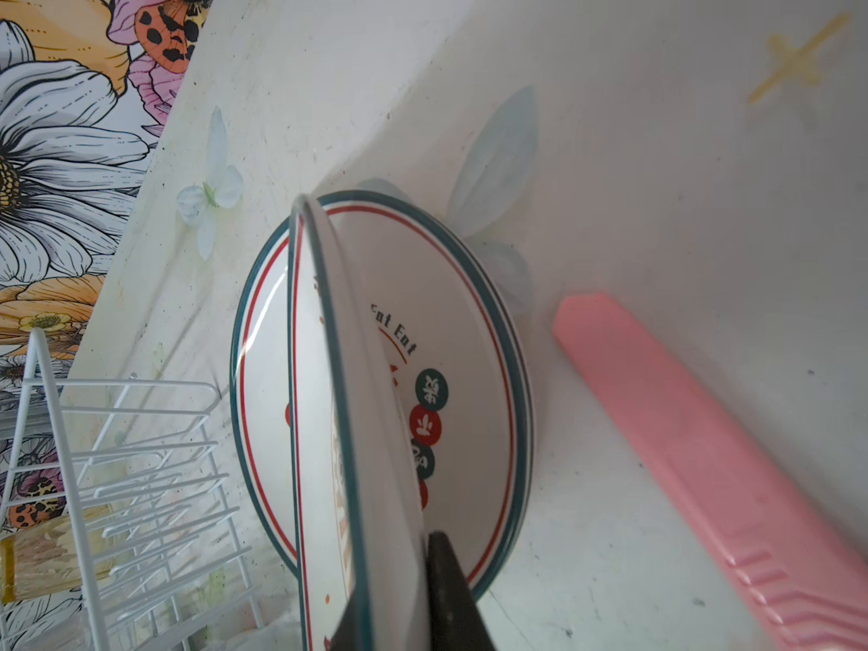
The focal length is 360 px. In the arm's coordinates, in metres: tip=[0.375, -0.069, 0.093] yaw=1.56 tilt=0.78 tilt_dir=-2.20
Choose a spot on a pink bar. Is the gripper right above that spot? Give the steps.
Pink bar: pixel (821, 602)
Spot straight below the gripper: (486, 488)
Offset right in the picture ≈ 0.086 m
Offset up in the picture ≈ -0.012 m
Picture right, in the arm's axes = (cos(yaw), sin(yaw)) = (cos(1.56), sin(1.56)) = (0.011, 1.000)
Picture up, in the arm's axes = (-sin(yaw), cos(yaw)) = (-1.000, 0.011)
Move = offset right · picture right + offset up · picture up = 0.086 · (0.011, 1.000) + (-0.012) · (-1.000, 0.011) = (0.013, 0.086) m
New position = tip + move = (0.375, -0.069) + (0.013, 0.086) = (0.388, 0.017) m
Length of the move = √(0.013² + 0.086²) = 0.087 m
Lined up (within 0.02 m)? 0.087 ≥ 0.02, so no
